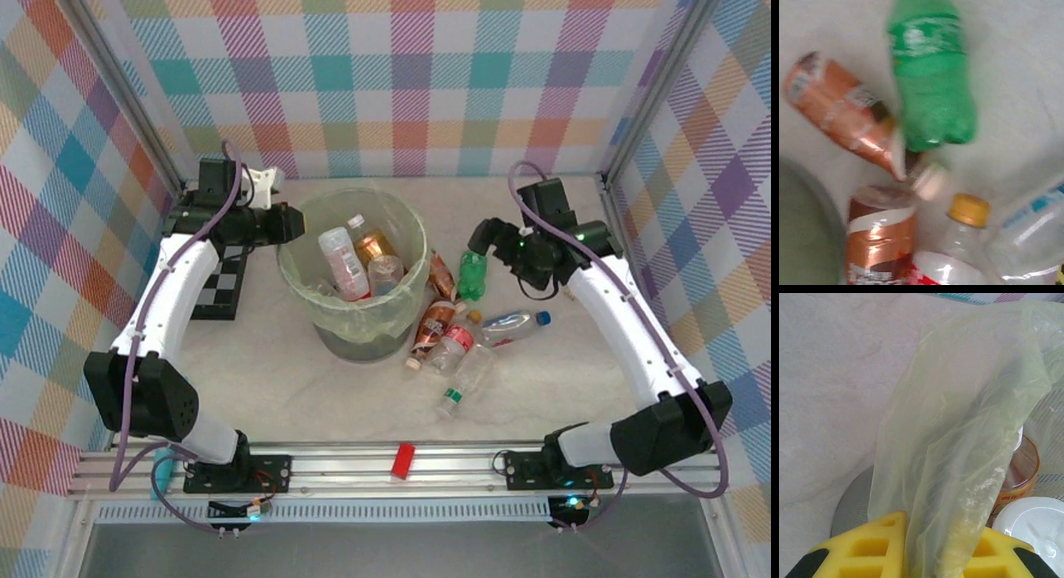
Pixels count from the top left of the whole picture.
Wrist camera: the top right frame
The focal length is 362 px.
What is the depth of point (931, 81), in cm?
26.8
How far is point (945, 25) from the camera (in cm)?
26.8
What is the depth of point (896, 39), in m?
0.278
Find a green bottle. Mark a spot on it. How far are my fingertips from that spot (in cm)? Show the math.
Where the fingertips would meet: at (874, 280), depth ≈ 9.3 cm
Green bottle: at (933, 71), depth ≈ 26.7 cm
Forward = object depth - fingertip depth = 26.7 - 9.3 = 17.4 cm
Right of the fingertips ≈ 4.6 cm
Down from the fingertips ≈ -8.9 cm
Straight-line distance = √(forward² + right² + down²) = √(17.4² + 4.6² + (-8.9)²) = 20.1 cm
